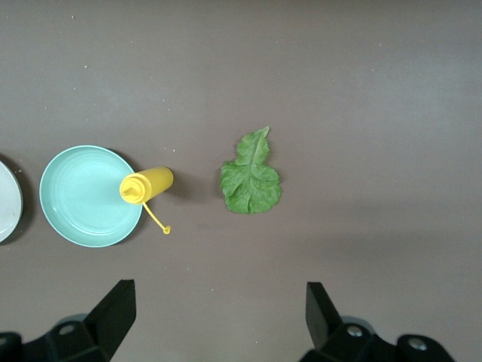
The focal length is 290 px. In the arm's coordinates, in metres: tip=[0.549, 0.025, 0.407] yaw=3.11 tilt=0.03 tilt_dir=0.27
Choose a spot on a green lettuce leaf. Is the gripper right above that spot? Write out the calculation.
Green lettuce leaf: at (251, 177)
Going straight down, the gripper lands at: (240, 187)
Error right in the picture ≈ 0.021 m
Error up in the picture ≈ 0.020 m
Picture right, in the arm's axes = (cos(yaw), sin(yaw)) = (cos(3.11), sin(3.11)) = (-1.000, 0.032)
Picture up, in the arm's axes = (-sin(yaw), cos(yaw)) = (-0.032, -1.000)
Move = error right · picture right + error up · picture up = 0.021 · (-1.000, 0.032) + 0.020 · (-0.032, -1.000) = (-0.022, -0.019) m
Goal = tip + move = (0.549, 0.025) + (-0.022, -0.019) = (0.527, 0.006) m
Length of the move = √((-0.022)² + (-0.019)²) = 0.029 m
Lined up (within 0.02 m)? 0.029 ≥ 0.02, so no
